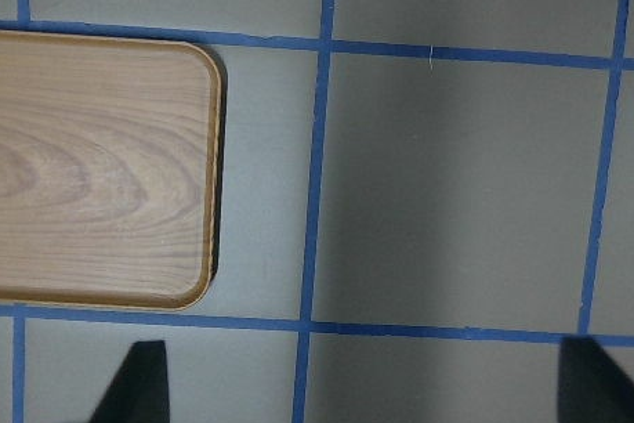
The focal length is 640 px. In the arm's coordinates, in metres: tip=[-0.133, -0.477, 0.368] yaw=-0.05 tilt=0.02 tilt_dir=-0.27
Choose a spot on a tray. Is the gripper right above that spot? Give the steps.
Tray: at (43, 169)
Where the gripper would land: (315, 144)
Offset right in the image: about -0.222 m
Offset up in the image: about -0.016 m
Image right, in the arm's axes = (cos(yaw), sin(yaw)) = (cos(-0.05), sin(-0.05)) = (0.999, -0.050)
Image up, in the arm's axes = (-sin(yaw), cos(yaw)) = (0.050, 0.999)
Move = offset right * image right + offset up * image up = -0.222 * (0.999, -0.050) + (-0.016) * (0.050, 0.999) = (-0.223, -0.005) m
Goal = tip + move = (-0.133, -0.477) + (-0.223, -0.005) = (-0.356, -0.482) m
Distance to move = sqrt((-0.223)^2 + (-0.005)^2) = 0.223 m
Lined up (within 0.02 m)? 0.223 >= 0.02, so no
